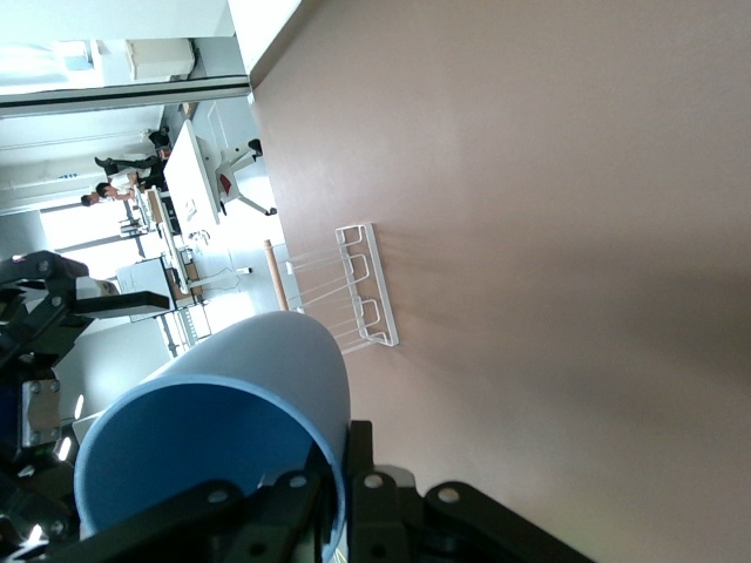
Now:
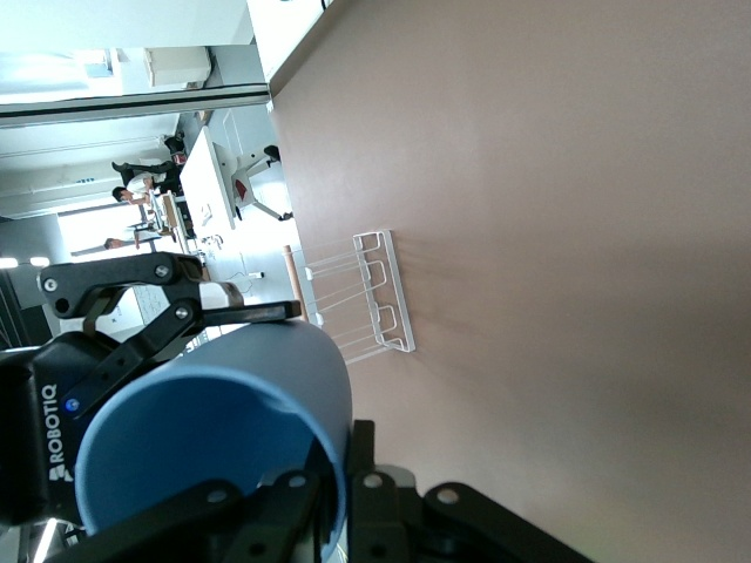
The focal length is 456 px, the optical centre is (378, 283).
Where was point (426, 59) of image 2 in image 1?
[404, 48]
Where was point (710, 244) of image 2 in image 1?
[686, 234]
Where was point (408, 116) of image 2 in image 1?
[388, 107]
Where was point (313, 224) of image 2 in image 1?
[296, 218]
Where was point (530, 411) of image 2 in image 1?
[512, 404]
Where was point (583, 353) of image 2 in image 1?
[563, 345]
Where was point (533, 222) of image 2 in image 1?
[512, 213]
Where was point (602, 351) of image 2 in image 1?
[582, 343]
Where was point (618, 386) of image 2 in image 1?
[598, 378]
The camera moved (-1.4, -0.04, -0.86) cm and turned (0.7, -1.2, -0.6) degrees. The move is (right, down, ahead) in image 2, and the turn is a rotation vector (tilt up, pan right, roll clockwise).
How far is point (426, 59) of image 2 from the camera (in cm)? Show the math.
In image 1: (404, 48)
Lens distortion: small
With the camera's turn undone = (404, 48) rotated by (-0.7, 1.2, 0.6) degrees = (416, 55)
Shift in x = 416 - 426 = -10 px
Pixels from centre = 416 - 378 = 38 px
Depth = (focal length * move right - pixels from centre * move ahead) / shift = (456 * (-1.4) - 38 * (-0.86)) / (-10) = (-638.4 - (-32.68)) / (-10) = -605.72 / (-10) = 60.6 cm
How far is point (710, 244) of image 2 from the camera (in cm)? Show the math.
In image 1: (686, 234)
Lens distortion: small
With the camera's turn undone = (686, 234) rotated by (-0.7, 1.2, 0.6) degrees = (700, 242)
Shift in x = 700 - 710 = -10 px
Pixels from centre = 700 - 378 = 322 px
Depth = (focal length * move right - pixels from centre * move ahead) / shift = (456 * (-1.4) - 322 * (-0.86)) / (-10) = (-638.4 - (-276.92)) / (-10) = -361.48 / (-10) = 36.1 cm
